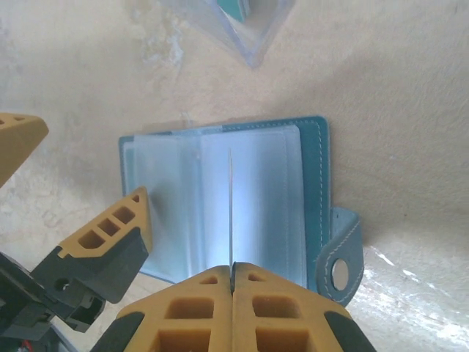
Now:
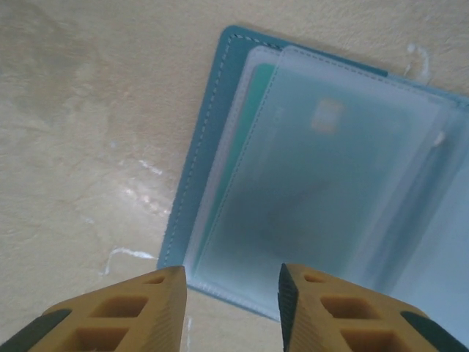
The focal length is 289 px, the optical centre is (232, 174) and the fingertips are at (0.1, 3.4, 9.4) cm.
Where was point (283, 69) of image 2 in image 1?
[136, 148]
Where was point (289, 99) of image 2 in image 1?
[139, 161]
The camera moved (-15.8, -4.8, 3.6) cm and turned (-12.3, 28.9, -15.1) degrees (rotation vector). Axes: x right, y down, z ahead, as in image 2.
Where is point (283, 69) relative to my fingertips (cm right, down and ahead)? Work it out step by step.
Same point in image 1: (136, 148)
Lens distortion: small
Without the rotation = (136, 148) rotated by (12.3, -28.9, 15.1) degrees = (-67, -4)
Disparity in x = -67 − 283 = -350 px
Pixels from centre = -67 − 232 = -299 px
Depth = (focal length × move right − pixels from centre × move ahead) / disparity = (289 × (-15.8) − (-299) × 3.6) / (-350) = (-4566.2 − (-1076.4)) / (-350) = -3489.8 / (-350) = 10.0 cm
Right of the camera = (x − centre x) × depth / focal length = (283 − 232) × 10.0 / 289 = 1.8 cm
Down from the camera = (y − centre y) × depth / focal length = (69 − 174) × 10.0 / 289 = -3.6 cm
Offset = (right, down, depth) − fingertips = (1.8, -3.6, 10.0) − (0.1, 3.4, 9.4) = (1.7, -7.0, 0.6) cm
Would closing now pinch that exact spot? no
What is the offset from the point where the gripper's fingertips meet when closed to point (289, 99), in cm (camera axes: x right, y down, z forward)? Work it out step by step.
Same point in image 1: (139, 161)
Lens distortion: small
Without the rotation = (139, 161) rotated by (12.3, -28.9, 15.1) degrees = (-64, 18)
Disparity in x = -64 − 289 = -353 px
Pixels from centre = -64 − 232 = -296 px
Depth = (focal length × move right − pixels from centre × move ahead) / disparity = (289 × (-15.8) − (-296) × 3.6) / (-353) = (-4566.2 − (-1065.6)) / (-353) = -3500.6 / (-353) = 9.9 cm
Right of the camera = (x − centre x) × depth / focal length = (289 − 232) × 9.9 / 289 = 2.0 cm
Down from the camera = (y − centre y) × depth / focal length = (99 − 174) × 9.9 / 289 = -2.6 cm
Offset = (right, down, depth) − fingertips = (2.0, -2.6, 9.9) − (0.1, 3.4, 9.4) = (1.9, -6.0, 0.5) cm
Would closing now pinch that exact spot? no
